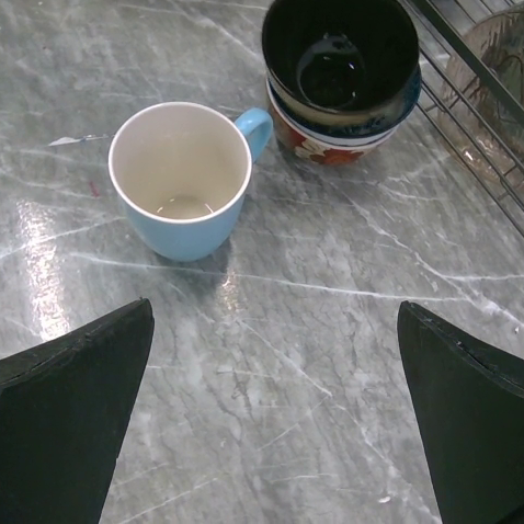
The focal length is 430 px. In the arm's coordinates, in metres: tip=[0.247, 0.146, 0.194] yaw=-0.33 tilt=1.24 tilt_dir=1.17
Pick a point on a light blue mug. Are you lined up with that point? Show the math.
Light blue mug: at (181, 159)
Going straight down, the gripper lands at: (230, 368)
Error right in the picture ≈ -0.047 m
Error up in the picture ≈ 0.136 m
Picture right, in the arm's axes = (cos(yaw), sin(yaw)) = (cos(-0.33), sin(-0.33)) = (0.946, -0.324)
Picture up, in the arm's axes = (-sin(yaw), cos(yaw)) = (0.324, 0.946)
Move = error right × picture right + error up × picture up = -0.047 × (0.946, -0.324) + 0.136 × (0.324, 0.946) = (0.000, 0.144) m
Target = tip + move = (0.247, 0.146) + (0.000, 0.144) = (0.247, 0.290) m
Length of the move = √(0.000² + 0.144²) = 0.144 m
Lined up (within 0.02 m)? 0.144 ≥ 0.02, so no
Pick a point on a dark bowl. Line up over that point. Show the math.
Dark bowl: at (341, 55)
Going straight down, the gripper lands at: (230, 368)
Error right in the picture ≈ 0.073 m
Error up in the picture ≈ 0.245 m
Picture right, in the arm's axes = (cos(yaw), sin(yaw)) = (cos(-0.33), sin(-0.33)) = (0.946, -0.324)
Picture up, in the arm's axes = (-sin(yaw), cos(yaw)) = (0.324, 0.946)
Move = error right × picture right + error up × picture up = 0.073 × (0.946, -0.324) + 0.245 × (0.324, 0.946) = (0.148, 0.208) m
Target = tip + move = (0.247, 0.146) + (0.148, 0.208) = (0.395, 0.354) m
Length of the move = √(0.148² + 0.208²) = 0.255 m
Already lined up (within 0.02 m)? 0.255 ≥ 0.02, so no
